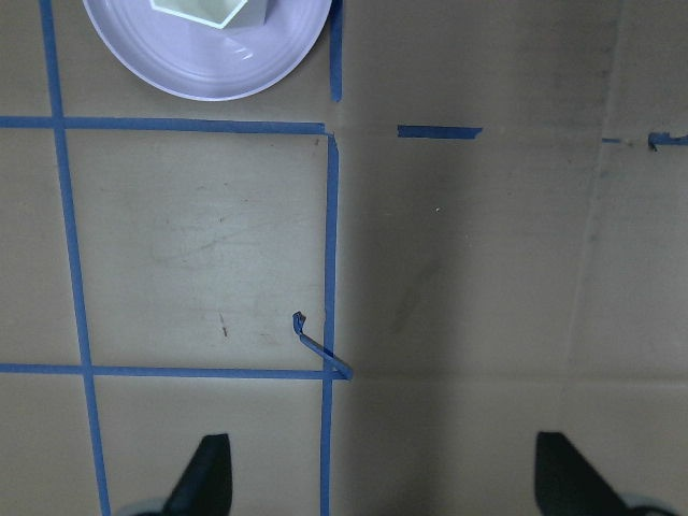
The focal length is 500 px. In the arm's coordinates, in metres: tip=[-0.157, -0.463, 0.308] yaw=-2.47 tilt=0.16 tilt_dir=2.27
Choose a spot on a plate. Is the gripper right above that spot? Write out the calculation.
Plate: at (197, 61)
Spot straight below the gripper: (358, 232)
Offset right in the picture ~ -0.134 m
Offset up in the picture ~ 0.149 m
Picture right, in the arm's axes = (cos(yaw), sin(yaw)) = (cos(-2.47), sin(-2.47)) = (-0.783, -0.622)
Picture up, in the arm's axes = (-sin(yaw), cos(yaw)) = (0.622, -0.783)
Move = offset right * picture right + offset up * picture up = -0.134 * (-0.783, -0.622) + 0.149 * (0.622, -0.783) = (0.198, -0.033) m
New position = tip + move = (-0.157, -0.463) + (0.198, -0.033) = (0.041, -0.496) m
Distance to move = sqrt(0.198**2 + (-0.033)**2) = 0.201 m
Lined up (within 0.02 m)? 0.201 >= 0.02, so no
